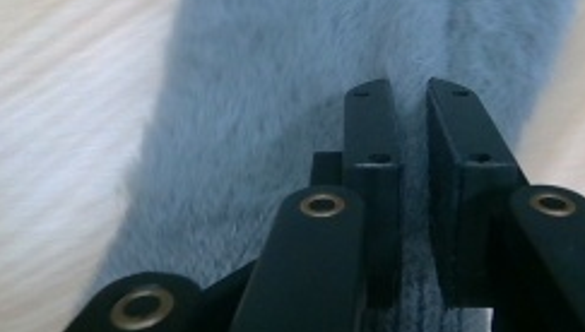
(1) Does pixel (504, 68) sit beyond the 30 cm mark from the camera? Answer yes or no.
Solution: no
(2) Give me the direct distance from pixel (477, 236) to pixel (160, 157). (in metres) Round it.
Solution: I'd say 0.08 m.
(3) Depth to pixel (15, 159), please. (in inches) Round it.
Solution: 6 in, roughly.
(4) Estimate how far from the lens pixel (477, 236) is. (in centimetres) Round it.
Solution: I'd say 8 cm.
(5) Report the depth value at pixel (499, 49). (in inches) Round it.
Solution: Depth: 5 in.
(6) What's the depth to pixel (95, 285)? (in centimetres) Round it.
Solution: Maybe 13 cm.
